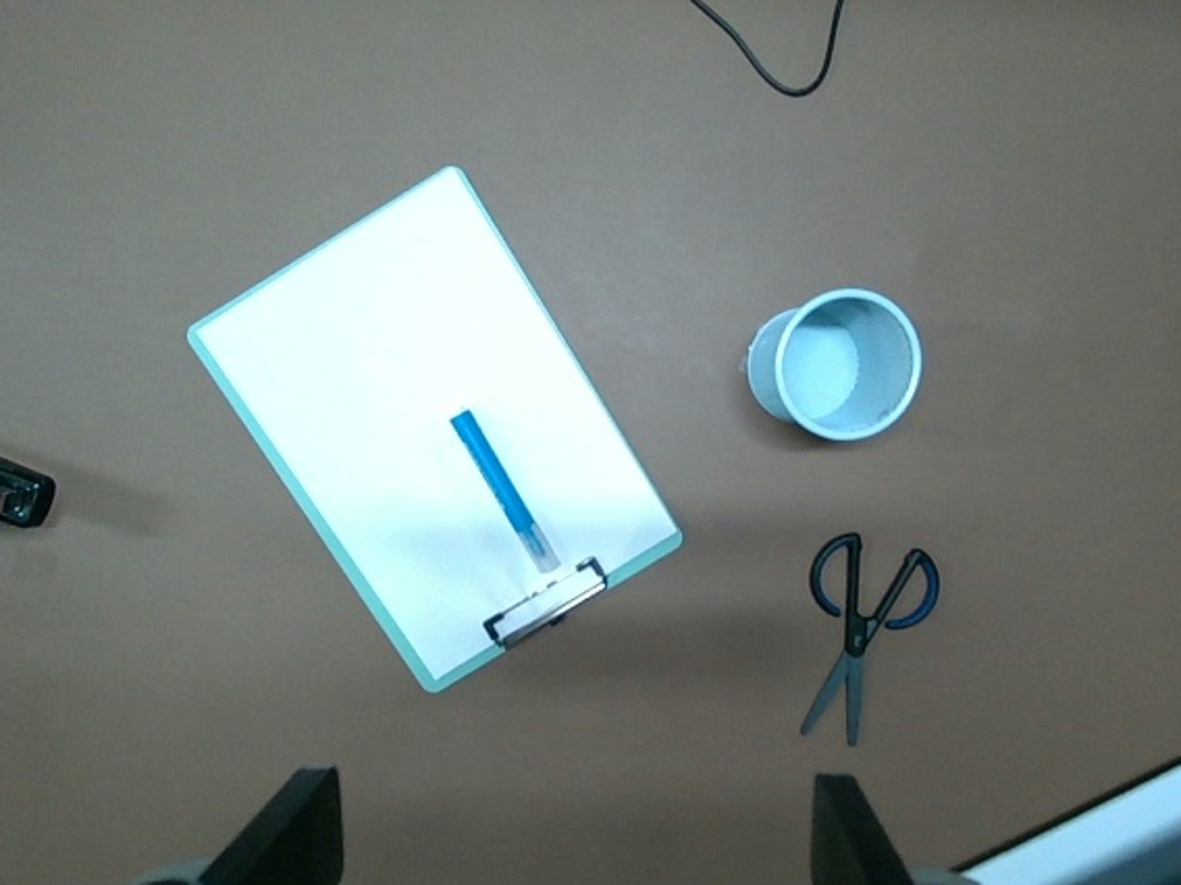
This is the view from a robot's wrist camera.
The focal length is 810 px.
<question>Would the horizontal pixel coordinate of the centre be larger than that of the scissors?
[A] no [B] yes</question>
<answer>A</answer>
<question>If only the right half of the picture were blacked out, would the scissors be mostly blacked out too?
[A] yes [B] no</question>
<answer>A</answer>
